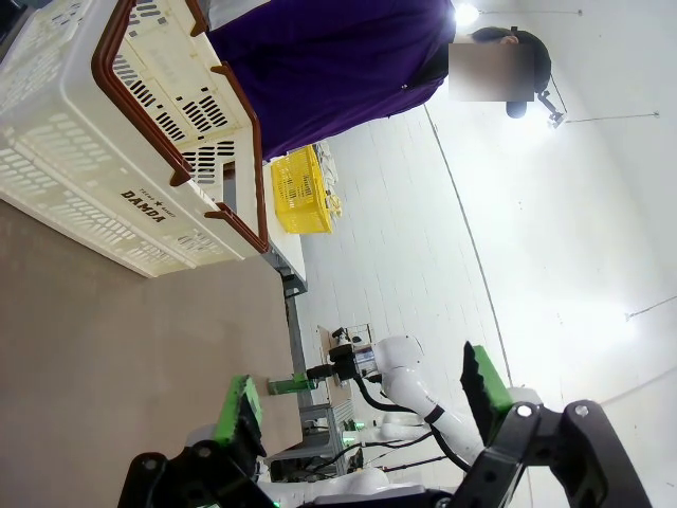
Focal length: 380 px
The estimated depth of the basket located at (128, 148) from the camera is 28cm.
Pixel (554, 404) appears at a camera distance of 354cm.
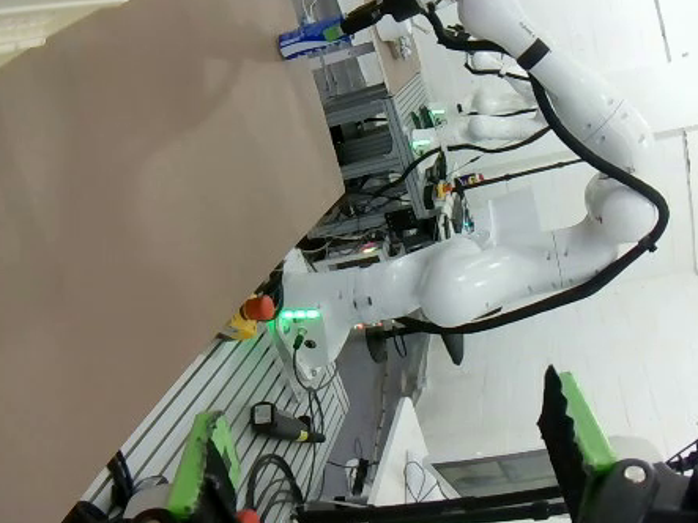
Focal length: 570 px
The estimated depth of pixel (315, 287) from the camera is 108cm.
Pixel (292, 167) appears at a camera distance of 96cm.
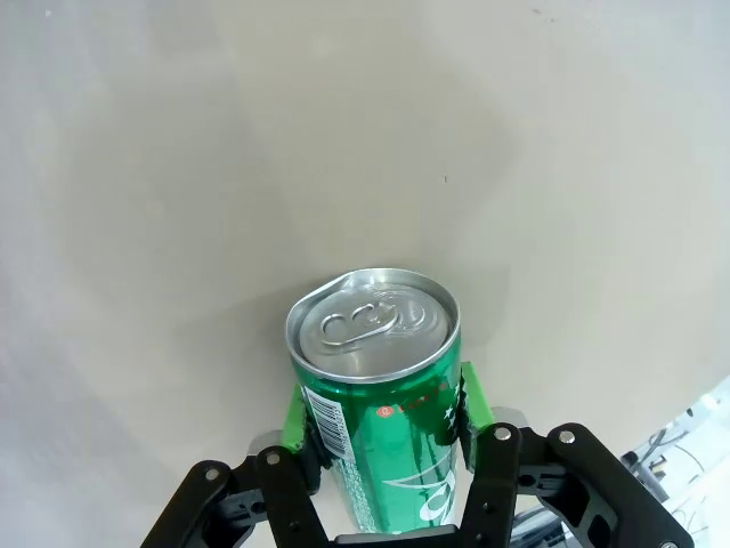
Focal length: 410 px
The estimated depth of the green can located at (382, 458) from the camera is 12cm.
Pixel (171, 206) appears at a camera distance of 11cm.
